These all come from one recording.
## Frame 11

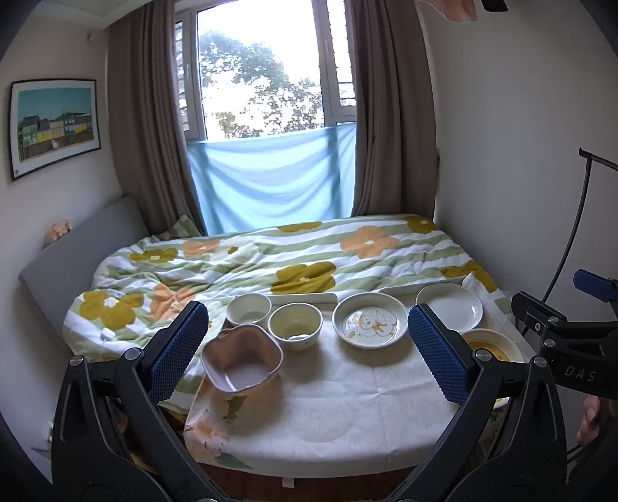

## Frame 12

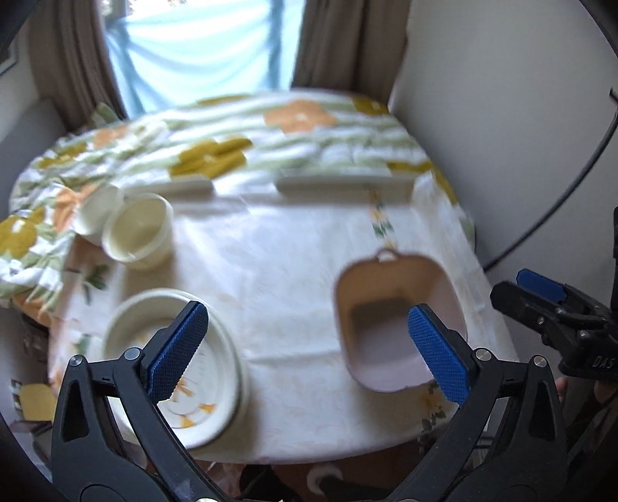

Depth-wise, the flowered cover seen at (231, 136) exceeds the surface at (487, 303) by 539 millimetres.
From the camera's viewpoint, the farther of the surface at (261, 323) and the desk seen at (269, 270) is the desk seen at (269, 270).
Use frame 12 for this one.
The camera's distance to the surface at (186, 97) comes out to 1134 millimetres.
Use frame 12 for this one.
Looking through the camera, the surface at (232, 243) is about 321 millimetres away.
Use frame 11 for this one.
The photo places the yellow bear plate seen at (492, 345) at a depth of 359 millimetres.
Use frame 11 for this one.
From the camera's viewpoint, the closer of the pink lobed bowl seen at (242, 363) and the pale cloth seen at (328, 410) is the pale cloth.
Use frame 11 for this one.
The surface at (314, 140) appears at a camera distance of 1528 millimetres.
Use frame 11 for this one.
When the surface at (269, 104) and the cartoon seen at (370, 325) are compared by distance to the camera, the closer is the cartoon seen at (370, 325).
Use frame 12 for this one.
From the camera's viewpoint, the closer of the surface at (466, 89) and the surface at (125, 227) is the surface at (125, 227).
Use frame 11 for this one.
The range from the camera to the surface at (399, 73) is 1156 millimetres.
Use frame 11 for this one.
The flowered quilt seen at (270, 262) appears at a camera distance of 1150 millimetres.
